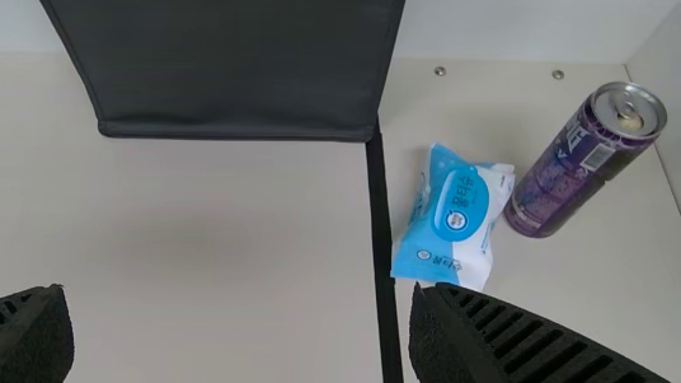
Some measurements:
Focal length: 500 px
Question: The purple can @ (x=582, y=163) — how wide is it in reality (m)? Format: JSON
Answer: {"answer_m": 0.053}

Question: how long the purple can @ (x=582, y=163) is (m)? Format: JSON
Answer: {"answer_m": 0.159}

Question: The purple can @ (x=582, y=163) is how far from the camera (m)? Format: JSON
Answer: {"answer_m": 0.391}

